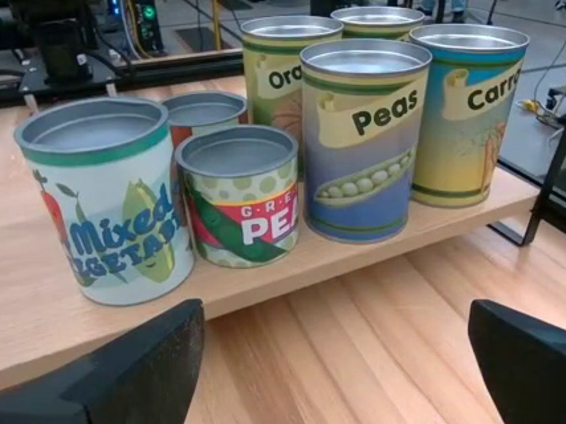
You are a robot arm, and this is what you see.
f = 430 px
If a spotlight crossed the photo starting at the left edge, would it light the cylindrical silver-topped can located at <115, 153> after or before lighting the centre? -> Before.
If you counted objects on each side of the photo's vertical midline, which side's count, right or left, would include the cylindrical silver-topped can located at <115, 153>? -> Left.
